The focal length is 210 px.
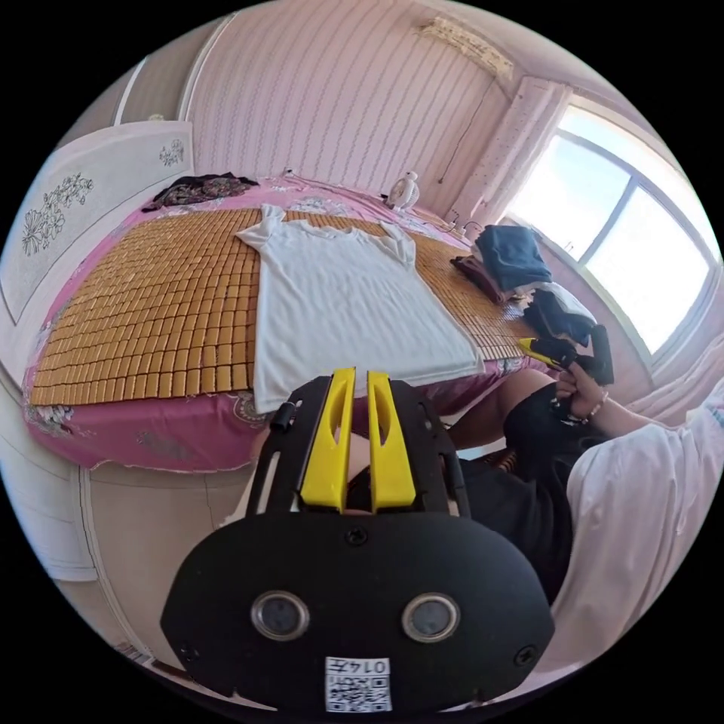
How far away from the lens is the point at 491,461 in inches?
15.19

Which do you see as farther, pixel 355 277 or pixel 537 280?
pixel 537 280

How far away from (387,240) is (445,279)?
0.820 ft

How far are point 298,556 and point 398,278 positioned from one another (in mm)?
605

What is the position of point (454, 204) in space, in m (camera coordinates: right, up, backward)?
(0.978, 1.771, -1.750)

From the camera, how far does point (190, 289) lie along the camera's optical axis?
0.320 meters

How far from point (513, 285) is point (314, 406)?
86.7 cm

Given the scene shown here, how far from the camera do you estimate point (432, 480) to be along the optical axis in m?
0.064

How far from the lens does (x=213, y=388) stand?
0.807 feet

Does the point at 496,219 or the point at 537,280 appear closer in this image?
the point at 537,280

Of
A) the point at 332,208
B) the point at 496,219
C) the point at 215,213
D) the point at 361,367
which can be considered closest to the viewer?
the point at 361,367

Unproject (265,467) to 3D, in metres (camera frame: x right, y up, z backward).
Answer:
(-0.035, -0.035, -0.067)

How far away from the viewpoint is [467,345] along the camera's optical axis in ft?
1.526

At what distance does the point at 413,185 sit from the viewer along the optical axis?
3.404ft

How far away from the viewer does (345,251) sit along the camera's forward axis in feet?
1.840

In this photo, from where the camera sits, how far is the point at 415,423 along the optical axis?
0.282ft

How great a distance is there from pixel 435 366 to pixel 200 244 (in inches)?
26.31

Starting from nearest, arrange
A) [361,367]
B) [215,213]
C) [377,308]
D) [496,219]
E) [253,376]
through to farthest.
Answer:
[253,376]
[361,367]
[377,308]
[215,213]
[496,219]

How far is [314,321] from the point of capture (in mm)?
360

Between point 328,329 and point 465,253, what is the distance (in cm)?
113.6

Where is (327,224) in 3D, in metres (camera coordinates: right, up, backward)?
(-0.135, 0.548, -0.692)

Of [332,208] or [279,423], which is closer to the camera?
[279,423]

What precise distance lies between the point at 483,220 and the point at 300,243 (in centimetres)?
188.3
